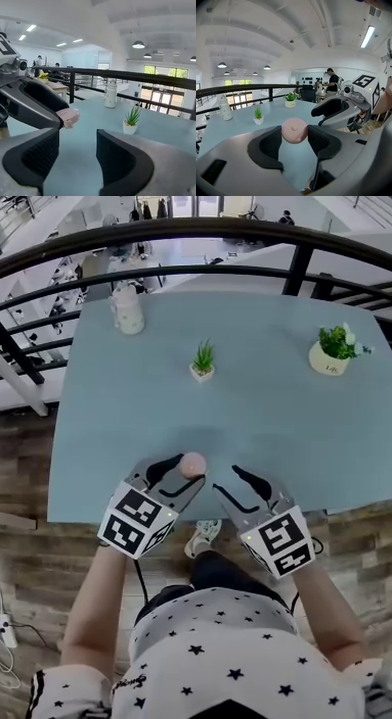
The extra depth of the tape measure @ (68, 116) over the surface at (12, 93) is 4 centimeters.
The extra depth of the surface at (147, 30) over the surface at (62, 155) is 370 centimeters.
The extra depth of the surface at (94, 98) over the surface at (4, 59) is 78 centimeters.
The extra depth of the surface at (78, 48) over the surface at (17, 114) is 539 centimeters.
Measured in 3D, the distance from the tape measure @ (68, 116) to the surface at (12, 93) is 9 centimeters.
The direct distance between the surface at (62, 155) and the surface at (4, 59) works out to 29 centimeters.
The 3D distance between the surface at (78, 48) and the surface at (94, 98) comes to 572 centimeters.
